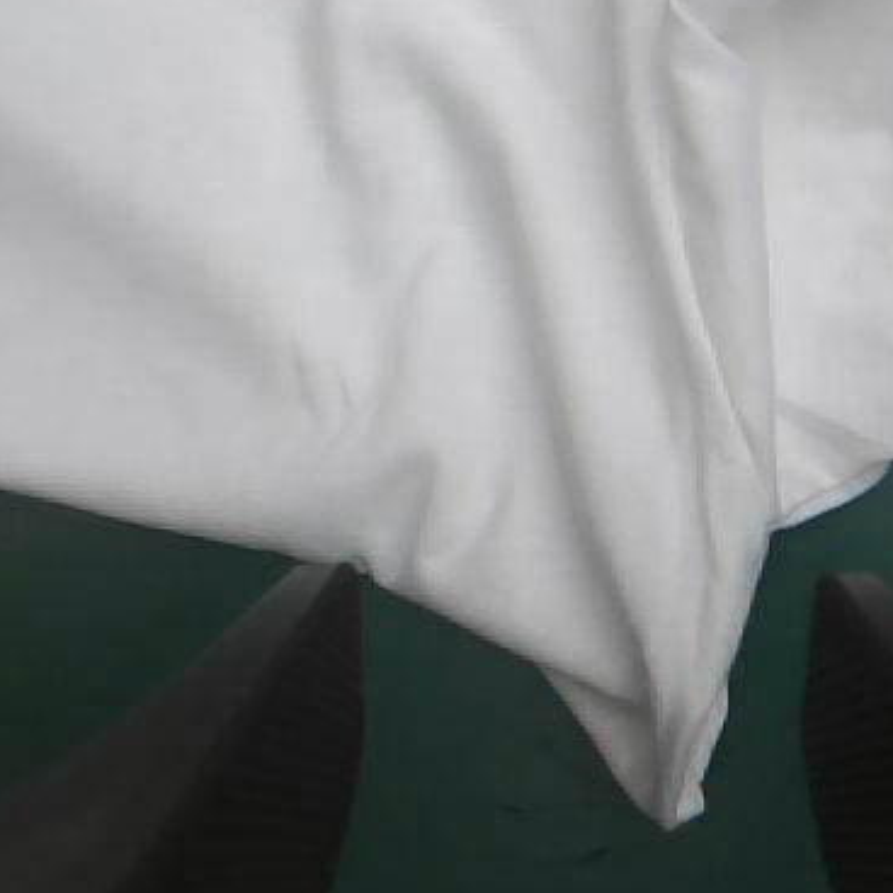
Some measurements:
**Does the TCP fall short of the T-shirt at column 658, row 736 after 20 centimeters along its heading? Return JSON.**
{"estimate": false}

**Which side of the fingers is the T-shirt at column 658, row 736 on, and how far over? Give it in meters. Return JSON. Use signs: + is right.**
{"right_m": 0.016}

